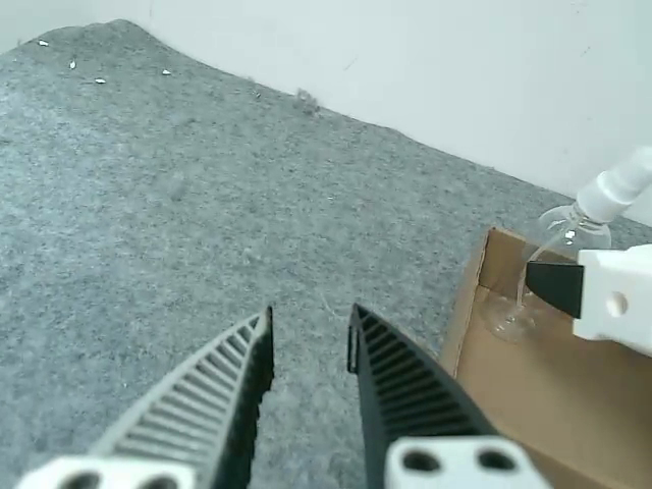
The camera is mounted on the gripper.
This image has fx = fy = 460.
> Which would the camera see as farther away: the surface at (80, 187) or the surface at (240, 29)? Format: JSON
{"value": "surface at (240, 29)"}
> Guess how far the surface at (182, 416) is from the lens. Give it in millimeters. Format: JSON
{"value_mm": 89}
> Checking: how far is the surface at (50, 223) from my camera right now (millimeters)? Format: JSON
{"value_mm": 314}
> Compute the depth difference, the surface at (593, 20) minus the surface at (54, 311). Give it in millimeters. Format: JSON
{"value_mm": 114}
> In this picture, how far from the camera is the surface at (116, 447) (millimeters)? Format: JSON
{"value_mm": 80}
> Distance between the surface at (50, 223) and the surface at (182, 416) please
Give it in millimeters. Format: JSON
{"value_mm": 281}
